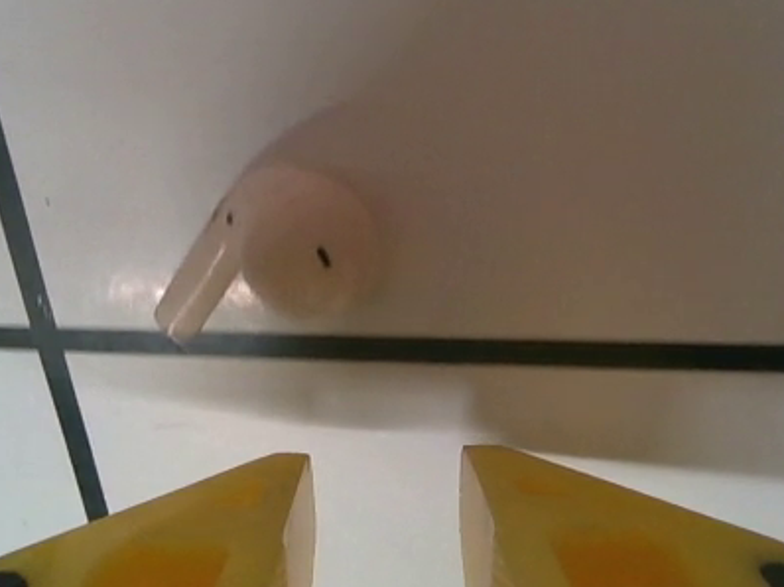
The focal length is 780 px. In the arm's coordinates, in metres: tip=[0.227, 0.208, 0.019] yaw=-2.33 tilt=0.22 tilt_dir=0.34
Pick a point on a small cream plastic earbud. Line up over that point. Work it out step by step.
Small cream plastic earbud: pixel (292, 231)
Where the gripper would land: (400, 436)
Error right in the picture: about -0.010 m
Error up in the picture: about 0.033 m
Picture right, in the arm's axes = (cos(yaw), sin(yaw)) = (cos(-2.33), sin(-2.33)) = (-0.688, -0.725)
Picture up, in the arm's axes = (-sin(yaw), cos(yaw)) = (0.725, -0.688)
Move = error right * picture right + error up * picture up = -0.010 * (-0.688, -0.725) + 0.033 * (0.725, -0.688) = (0.031, -0.015) m
Goal = tip + move = (0.227, 0.208) + (0.031, -0.015) = (0.258, 0.193) m
Length of the move = sqrt(0.031^2 + (-0.015)^2) = 0.034 m
Lined up to begin with (within 0.02 m)? 0.034 >= 0.02, so no
